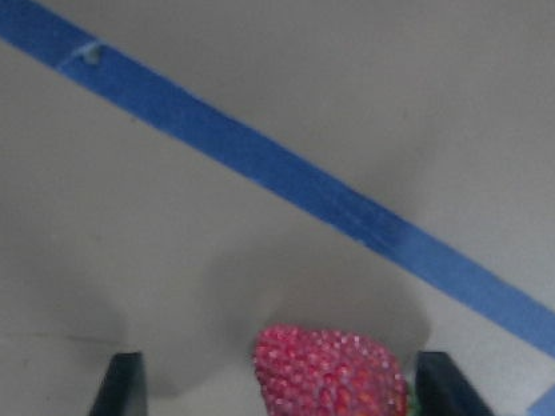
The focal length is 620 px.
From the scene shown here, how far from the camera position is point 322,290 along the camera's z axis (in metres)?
0.14

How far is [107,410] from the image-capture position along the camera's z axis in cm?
12.0

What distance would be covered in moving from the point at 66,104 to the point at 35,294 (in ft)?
0.15

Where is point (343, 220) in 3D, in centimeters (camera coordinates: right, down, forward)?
(1.4, 0.3, 13.5)

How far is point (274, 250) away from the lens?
0.14 meters

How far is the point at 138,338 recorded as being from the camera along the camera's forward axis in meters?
0.15

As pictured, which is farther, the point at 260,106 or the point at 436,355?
the point at 436,355

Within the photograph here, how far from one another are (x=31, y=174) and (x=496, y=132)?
0.10m

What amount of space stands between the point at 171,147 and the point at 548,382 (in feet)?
0.36

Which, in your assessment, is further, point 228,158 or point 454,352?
point 454,352

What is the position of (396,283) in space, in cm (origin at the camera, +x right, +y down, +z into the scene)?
(2.7, 1.7, 14.3)

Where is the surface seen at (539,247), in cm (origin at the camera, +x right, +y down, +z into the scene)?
(5.7, 0.9, 14.0)

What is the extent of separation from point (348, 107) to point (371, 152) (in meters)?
0.01

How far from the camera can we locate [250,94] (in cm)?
12.2

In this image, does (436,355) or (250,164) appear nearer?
(250,164)

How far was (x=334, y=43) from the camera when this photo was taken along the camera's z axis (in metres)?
0.12

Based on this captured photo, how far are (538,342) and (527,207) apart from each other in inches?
1.44

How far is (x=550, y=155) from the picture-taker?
5.14 inches

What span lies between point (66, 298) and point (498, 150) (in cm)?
9.9

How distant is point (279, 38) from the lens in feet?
0.39

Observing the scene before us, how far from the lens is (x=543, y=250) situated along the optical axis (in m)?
0.14
